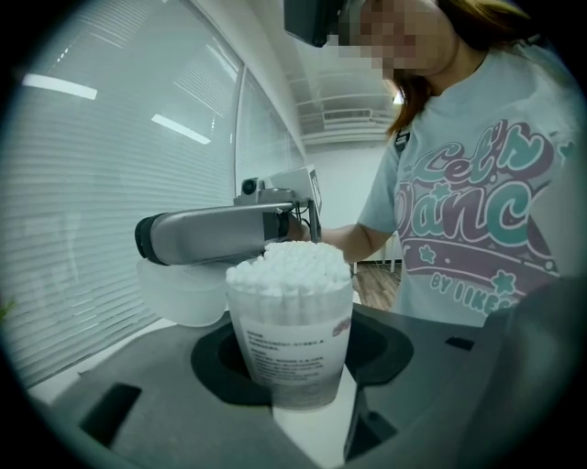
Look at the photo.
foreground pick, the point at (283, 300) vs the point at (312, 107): the point at (283, 300)
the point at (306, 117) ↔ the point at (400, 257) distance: 3.5 meters
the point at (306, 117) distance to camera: 2.2 meters
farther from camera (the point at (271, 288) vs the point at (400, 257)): the point at (400, 257)
